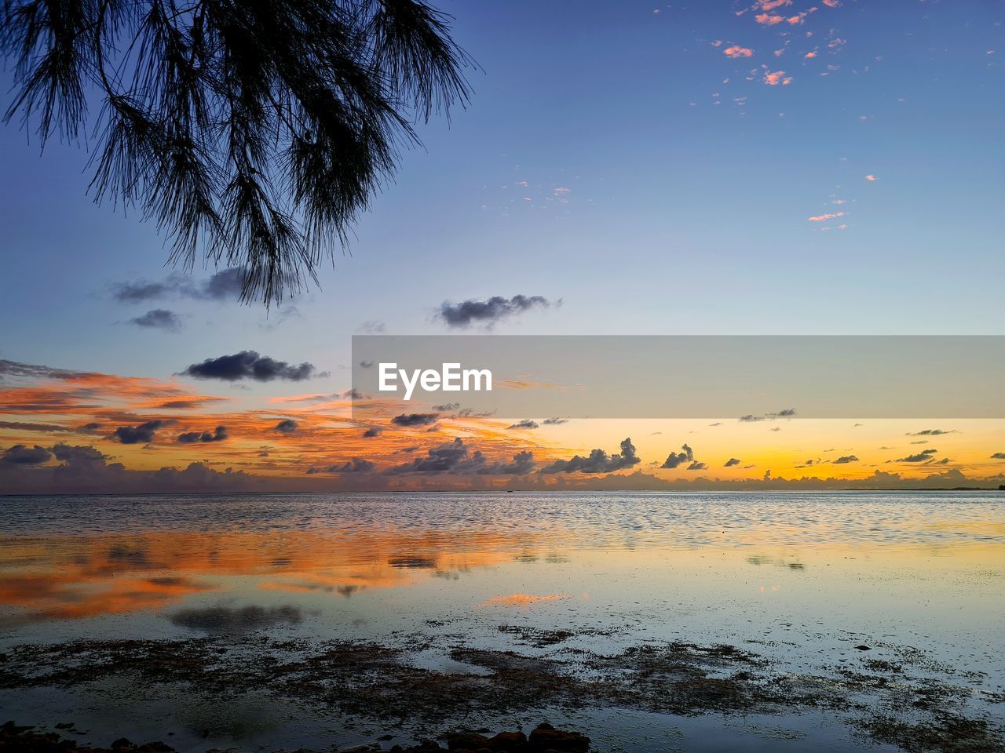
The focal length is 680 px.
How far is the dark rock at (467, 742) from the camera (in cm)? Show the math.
Edge pixels: (446, 743), (488, 743)
Real size: about 29.0 cm
Size in the image = 488 - 446 = 42 px
Depth = focal length * real size / size in the image = 680 * 29.0 / 42 = 469.5 cm
